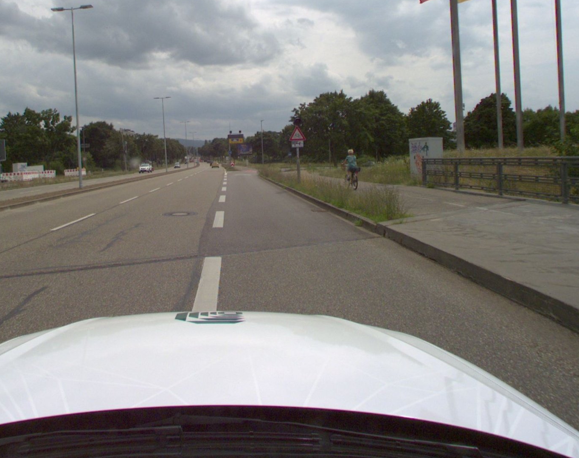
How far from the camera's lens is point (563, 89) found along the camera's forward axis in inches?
1234

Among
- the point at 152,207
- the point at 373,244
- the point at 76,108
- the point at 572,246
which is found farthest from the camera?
the point at 76,108

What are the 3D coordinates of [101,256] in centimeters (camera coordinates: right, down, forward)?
(-306, 48, 641)

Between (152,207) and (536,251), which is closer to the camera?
(536,251)

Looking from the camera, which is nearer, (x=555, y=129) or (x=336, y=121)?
(x=555, y=129)

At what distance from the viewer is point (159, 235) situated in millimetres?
8208

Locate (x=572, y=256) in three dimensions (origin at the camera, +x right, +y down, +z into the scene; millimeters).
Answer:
(3407, 258, 6125)

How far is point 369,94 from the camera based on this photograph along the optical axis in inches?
3018

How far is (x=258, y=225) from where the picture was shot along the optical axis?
9784 millimetres

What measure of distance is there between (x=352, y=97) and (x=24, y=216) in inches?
2595

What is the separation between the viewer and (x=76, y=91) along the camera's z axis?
20.2 m

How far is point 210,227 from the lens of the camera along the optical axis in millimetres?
9432

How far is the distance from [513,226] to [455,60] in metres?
27.5

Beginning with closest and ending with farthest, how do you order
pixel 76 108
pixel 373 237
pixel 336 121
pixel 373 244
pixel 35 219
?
1. pixel 373 244
2. pixel 373 237
3. pixel 35 219
4. pixel 76 108
5. pixel 336 121

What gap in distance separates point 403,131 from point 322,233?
70325mm

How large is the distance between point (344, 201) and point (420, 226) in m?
3.94

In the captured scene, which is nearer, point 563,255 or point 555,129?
point 563,255

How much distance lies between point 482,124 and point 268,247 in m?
80.3

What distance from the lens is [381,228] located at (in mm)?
8799

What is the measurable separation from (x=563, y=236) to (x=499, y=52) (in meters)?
30.6

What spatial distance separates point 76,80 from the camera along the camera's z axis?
20.1 metres

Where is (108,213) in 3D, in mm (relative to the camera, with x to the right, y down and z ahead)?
(-5507, -393, 11804)

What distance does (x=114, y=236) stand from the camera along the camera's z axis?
8.07m
